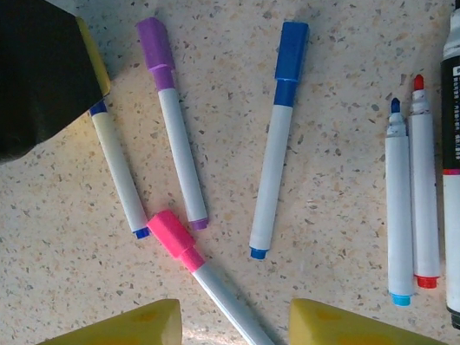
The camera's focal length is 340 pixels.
1. If a robot asked for the item further right, in the camera's view, chose wrongly, which did it take, the purple pen at 154,38 or the blue pen at 294,35?
The purple pen.
2. Relative to the purple pen at 154,38, is steering to the right a move toward or away from it?
Away from.
3. If a scanner moves across this frame right to left, which of the blue pen at 294,35 or the pink pen cap at 165,225 gets scanned earlier?
The blue pen.
4. Turn the image a quarter turn counterclockwise. Which of the pink pen cap at 165,225 or the blue pen at 294,35 would then be further right?
The pink pen cap.
